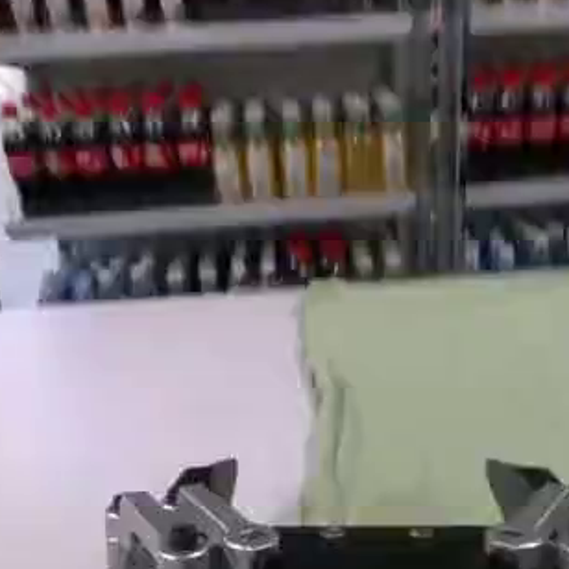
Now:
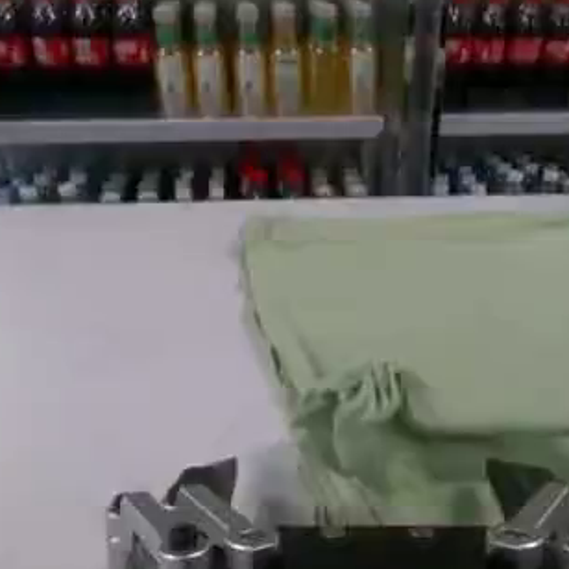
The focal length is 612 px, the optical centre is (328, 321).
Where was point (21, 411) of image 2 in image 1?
[146, 454]
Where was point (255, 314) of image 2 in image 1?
[307, 380]
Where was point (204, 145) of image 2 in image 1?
[256, 226]
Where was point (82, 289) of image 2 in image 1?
[176, 364]
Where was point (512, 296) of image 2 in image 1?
[508, 358]
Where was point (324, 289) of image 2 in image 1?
[359, 357]
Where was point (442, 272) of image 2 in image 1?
[453, 340]
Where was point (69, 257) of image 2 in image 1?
[163, 339]
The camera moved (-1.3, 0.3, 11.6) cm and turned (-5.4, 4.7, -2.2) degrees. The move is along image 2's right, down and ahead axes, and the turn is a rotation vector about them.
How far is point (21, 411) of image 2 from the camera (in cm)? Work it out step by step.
Same point in image 1: (146, 454)
Lens distortion: small
Without the rotation = (146, 454) rotated by (5.4, -4.7, 2.2) degrees = (89, 389)
Shift in x = 89 - 21 = 68 px
Pixels from centre = 89 - 328 = -239 px
Depth = (focal length * move right - pixels from centre * move ahead) / shift = (612 * (-1.3) - (-239) * 11.6) / 68 = (-795.6 - (-2772.4)) / 68 = 1976.8 / 68 = 29.1 cm
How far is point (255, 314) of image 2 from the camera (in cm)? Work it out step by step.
Same point in image 1: (307, 380)
Lens distortion: small
Without the rotation = (307, 380) rotated by (5.4, -4.7, 2.2) degrees = (256, 320)
Shift in y = 320 - 314 = 6 px, too small to triangulate
Depth: about 36.7 cm
